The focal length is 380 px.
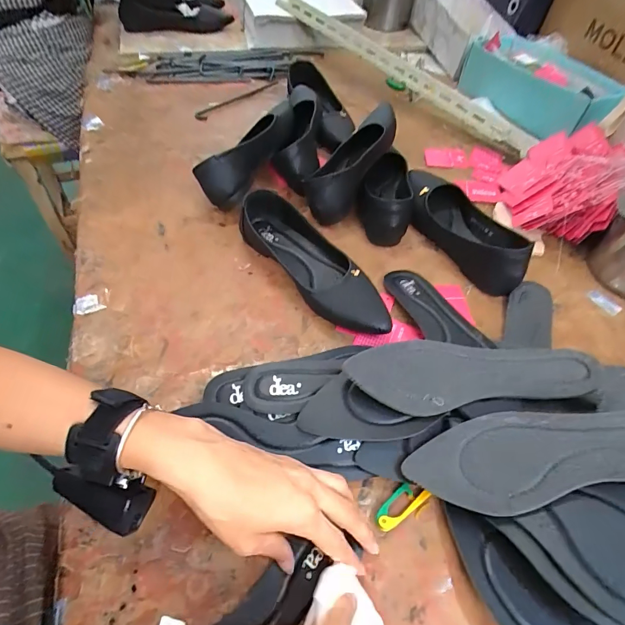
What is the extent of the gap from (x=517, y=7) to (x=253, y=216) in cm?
77.1

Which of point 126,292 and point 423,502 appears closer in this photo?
point 423,502

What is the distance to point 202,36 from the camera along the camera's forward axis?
85.7 centimetres

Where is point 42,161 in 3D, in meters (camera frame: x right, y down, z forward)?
(-0.748, -0.419, 1.067)

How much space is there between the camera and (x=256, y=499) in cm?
25.8

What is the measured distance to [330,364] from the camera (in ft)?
1.306

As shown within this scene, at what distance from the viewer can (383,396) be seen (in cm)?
35.8

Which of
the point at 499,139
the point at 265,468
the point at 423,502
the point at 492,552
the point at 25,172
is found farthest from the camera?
the point at 25,172

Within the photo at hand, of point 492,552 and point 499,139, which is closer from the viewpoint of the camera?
point 492,552

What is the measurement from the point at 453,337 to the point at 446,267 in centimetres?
14.7

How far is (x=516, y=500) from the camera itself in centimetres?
30.2

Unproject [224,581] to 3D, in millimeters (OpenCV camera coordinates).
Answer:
(-68, 208, 298)

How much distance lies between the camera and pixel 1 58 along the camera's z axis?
0.861 m

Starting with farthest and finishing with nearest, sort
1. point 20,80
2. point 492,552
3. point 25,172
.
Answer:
point 25,172
point 20,80
point 492,552

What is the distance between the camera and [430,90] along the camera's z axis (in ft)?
2.385

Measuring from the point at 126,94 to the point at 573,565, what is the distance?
961 millimetres

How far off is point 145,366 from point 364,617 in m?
0.299

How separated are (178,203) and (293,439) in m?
0.401

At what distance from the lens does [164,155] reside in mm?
685

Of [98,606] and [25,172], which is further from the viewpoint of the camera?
[25,172]

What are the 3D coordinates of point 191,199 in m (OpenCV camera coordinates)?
(-0.184, -0.171, 0.585)

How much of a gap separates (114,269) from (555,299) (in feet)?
1.836

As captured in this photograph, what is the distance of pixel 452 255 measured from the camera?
521mm
